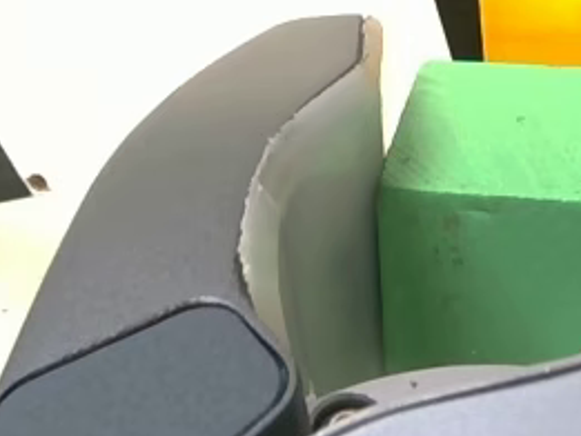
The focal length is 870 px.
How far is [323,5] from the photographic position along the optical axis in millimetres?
265

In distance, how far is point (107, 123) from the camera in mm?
313

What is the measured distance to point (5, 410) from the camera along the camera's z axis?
73 millimetres

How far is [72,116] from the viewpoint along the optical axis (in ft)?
1.031

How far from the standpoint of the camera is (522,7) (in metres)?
0.172

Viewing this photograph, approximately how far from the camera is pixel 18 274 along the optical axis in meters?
0.369

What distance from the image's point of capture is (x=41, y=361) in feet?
0.248

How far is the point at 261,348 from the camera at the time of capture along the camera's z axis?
0.237ft

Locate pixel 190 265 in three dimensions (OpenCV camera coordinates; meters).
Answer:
(-0.009, 0.004, 0.080)

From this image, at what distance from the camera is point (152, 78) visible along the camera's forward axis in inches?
11.68
